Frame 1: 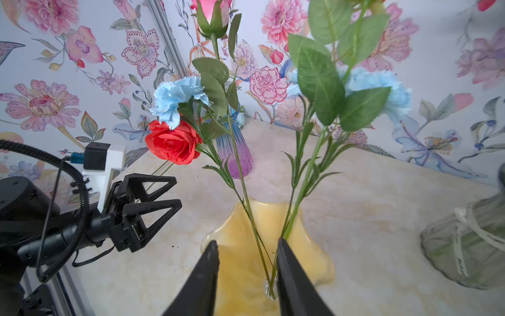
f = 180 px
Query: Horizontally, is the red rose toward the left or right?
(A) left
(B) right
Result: A
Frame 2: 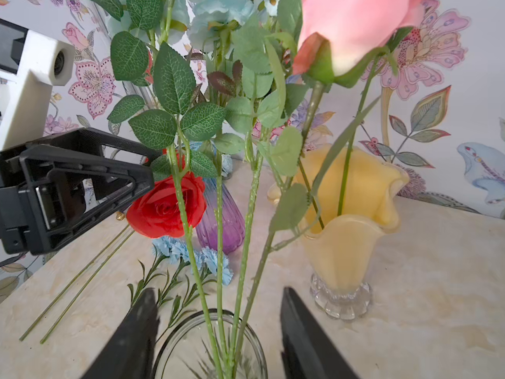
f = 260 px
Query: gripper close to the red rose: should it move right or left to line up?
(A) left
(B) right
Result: A
